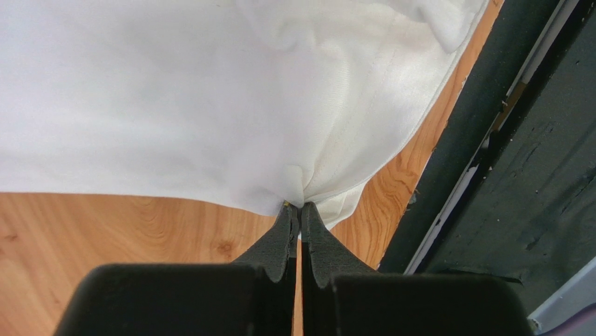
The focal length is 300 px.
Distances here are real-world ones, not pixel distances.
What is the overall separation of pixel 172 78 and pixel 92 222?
119 mm

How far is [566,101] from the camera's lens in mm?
156

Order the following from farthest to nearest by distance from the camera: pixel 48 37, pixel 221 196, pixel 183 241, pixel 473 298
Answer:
1. pixel 183 241
2. pixel 221 196
3. pixel 48 37
4. pixel 473 298

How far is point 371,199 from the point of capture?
0.19 m

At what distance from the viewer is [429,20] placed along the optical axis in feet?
0.42

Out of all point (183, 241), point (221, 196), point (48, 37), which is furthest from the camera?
point (183, 241)

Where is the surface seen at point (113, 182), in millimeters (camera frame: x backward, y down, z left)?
(-178, 7, 112)

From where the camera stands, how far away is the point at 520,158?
176 millimetres

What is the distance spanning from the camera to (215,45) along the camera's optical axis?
0.14 meters

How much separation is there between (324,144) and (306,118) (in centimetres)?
1.6

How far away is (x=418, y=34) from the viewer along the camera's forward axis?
0.13m

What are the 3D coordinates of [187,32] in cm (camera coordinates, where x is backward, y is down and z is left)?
(-13.2, -6.1, 5.1)

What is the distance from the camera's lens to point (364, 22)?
0.430ft

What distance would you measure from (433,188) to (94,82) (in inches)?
8.35

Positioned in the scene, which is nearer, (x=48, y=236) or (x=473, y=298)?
(x=473, y=298)

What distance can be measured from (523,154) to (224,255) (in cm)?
20.3

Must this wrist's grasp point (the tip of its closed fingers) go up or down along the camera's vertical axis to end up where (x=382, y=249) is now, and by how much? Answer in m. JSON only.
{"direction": "down", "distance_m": 0.038}

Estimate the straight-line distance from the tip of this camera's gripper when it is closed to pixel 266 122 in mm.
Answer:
48

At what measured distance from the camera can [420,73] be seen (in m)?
0.14

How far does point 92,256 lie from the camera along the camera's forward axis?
0.21 metres

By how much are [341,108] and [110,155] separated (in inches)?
5.14

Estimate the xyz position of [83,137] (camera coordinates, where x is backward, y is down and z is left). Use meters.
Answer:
(-0.162, -0.018, 0.119)

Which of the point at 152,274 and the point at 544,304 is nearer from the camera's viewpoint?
the point at 152,274

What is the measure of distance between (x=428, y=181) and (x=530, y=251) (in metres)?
0.10

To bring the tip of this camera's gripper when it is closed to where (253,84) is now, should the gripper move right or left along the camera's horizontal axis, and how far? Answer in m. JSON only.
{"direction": "left", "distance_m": 0.023}

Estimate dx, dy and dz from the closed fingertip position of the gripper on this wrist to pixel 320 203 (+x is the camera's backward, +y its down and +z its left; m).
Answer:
(-0.009, -0.002, -0.010)

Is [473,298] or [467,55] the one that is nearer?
[473,298]
